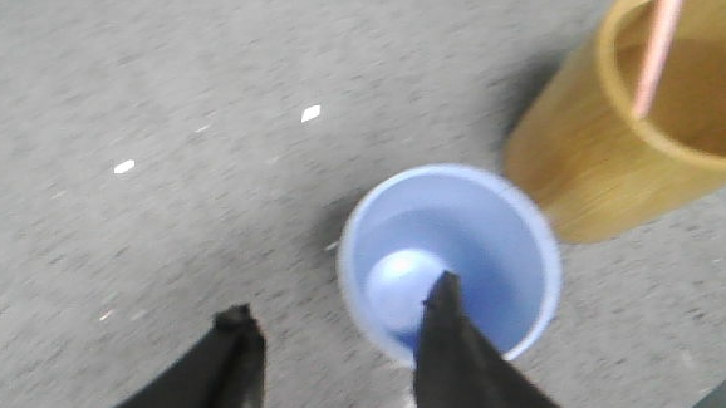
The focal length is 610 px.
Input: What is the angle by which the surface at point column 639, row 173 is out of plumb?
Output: 2 degrees
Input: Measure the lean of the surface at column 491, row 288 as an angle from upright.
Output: 13 degrees
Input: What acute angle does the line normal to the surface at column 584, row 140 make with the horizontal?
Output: 1 degree
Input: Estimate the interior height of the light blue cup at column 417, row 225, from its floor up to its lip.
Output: 3.9 inches
